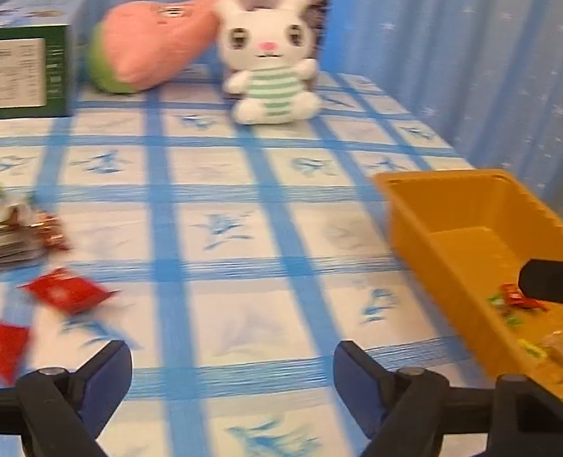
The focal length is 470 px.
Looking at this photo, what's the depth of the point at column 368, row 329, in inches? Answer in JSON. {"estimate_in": 14.6}
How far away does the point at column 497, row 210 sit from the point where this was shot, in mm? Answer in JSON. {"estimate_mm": 522}
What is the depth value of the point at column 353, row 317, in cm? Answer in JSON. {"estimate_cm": 38.0}
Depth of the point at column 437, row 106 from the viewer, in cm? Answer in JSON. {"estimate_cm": 94.2}
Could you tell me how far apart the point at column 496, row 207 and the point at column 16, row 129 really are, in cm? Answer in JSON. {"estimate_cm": 59.5}
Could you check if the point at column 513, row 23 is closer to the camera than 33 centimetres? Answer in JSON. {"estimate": false}
